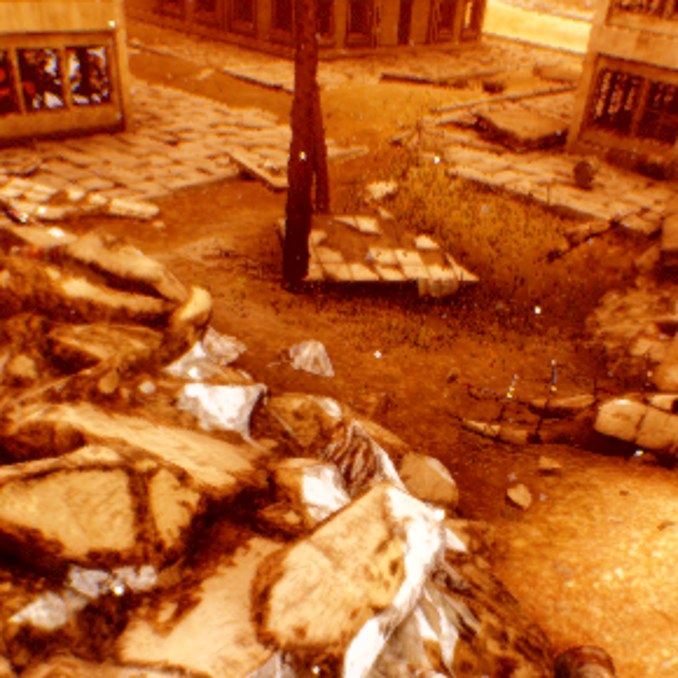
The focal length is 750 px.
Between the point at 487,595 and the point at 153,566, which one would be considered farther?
the point at 487,595

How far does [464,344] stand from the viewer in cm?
1348

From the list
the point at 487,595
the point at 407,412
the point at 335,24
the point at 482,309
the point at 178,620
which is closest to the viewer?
the point at 178,620

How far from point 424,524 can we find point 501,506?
129 inches

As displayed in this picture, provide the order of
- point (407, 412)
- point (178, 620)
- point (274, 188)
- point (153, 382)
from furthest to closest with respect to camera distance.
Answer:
point (274, 188) → point (407, 412) → point (153, 382) → point (178, 620)

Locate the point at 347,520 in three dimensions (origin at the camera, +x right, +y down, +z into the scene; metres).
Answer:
(0.07, 1.50, 5.98)

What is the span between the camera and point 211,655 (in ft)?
16.9

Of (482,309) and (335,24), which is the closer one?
(482,309)

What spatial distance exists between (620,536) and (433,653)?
3.63 m

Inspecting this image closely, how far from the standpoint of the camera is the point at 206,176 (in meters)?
21.3

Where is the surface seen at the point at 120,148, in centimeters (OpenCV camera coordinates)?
(-602, -510, 2288)

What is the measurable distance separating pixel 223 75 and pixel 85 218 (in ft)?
54.9

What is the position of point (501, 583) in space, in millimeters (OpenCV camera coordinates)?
(1735, 2608, 7540)

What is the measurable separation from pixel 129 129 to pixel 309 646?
2183 centimetres

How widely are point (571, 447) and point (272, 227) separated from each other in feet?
31.5

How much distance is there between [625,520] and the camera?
8.40 m

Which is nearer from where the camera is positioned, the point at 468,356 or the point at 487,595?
the point at 487,595

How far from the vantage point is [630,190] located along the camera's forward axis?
2060 centimetres

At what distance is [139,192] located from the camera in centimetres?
1940

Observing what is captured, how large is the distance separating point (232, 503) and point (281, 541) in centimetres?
87

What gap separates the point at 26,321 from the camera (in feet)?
30.8

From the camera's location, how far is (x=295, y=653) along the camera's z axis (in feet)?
16.3

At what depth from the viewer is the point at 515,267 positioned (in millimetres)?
16629
